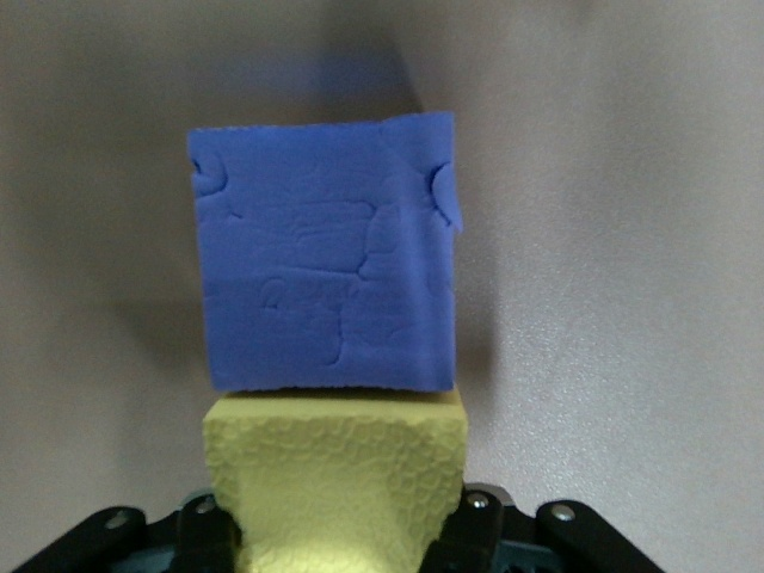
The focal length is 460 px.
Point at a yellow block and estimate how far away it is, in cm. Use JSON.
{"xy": [337, 461], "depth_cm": 10.3}
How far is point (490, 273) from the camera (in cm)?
15.8
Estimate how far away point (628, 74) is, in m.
0.146
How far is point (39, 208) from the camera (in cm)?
17.1
